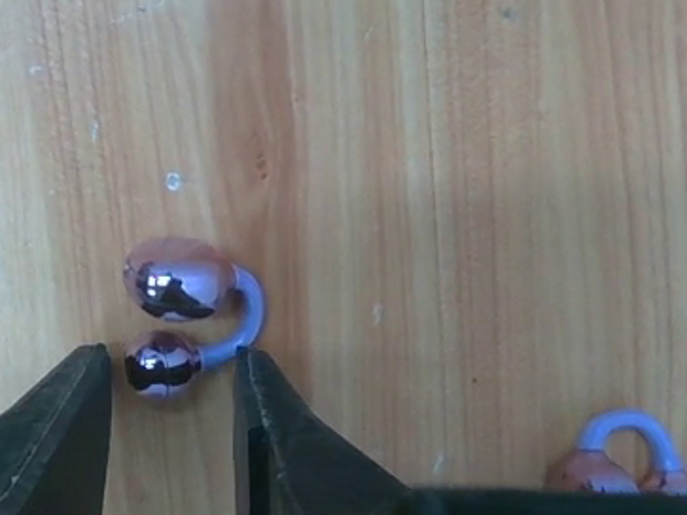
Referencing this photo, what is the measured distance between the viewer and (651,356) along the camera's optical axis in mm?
166

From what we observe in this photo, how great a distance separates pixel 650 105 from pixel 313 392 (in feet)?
0.26

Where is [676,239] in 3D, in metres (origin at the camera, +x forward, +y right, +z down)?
(0.162, 0.060, -0.003)

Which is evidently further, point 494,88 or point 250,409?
point 494,88

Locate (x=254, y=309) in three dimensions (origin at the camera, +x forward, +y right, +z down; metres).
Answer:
(0.147, -0.017, 0.009)

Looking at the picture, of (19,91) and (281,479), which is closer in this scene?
(281,479)

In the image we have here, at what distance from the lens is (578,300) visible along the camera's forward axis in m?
0.16

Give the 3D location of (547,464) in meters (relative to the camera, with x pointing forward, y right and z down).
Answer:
(0.167, 0.039, 0.041)

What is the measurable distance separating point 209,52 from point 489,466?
0.10m

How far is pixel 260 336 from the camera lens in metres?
0.15

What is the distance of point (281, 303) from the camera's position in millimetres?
151

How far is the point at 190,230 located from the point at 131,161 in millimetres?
16

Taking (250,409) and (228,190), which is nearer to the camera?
(250,409)

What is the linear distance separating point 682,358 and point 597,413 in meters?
0.02

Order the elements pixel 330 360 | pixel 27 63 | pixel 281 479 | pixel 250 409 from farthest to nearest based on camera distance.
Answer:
pixel 330 360 > pixel 27 63 > pixel 250 409 > pixel 281 479

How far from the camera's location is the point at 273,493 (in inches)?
3.22

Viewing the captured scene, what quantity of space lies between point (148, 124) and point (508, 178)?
0.214ft

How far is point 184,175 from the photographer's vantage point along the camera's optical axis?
0.14m

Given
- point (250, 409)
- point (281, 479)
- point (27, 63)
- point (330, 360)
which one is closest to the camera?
point (281, 479)

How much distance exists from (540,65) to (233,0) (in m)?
0.06

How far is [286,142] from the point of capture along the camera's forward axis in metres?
0.15

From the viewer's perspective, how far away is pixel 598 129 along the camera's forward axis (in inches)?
6.12

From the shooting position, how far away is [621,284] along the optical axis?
0.532ft
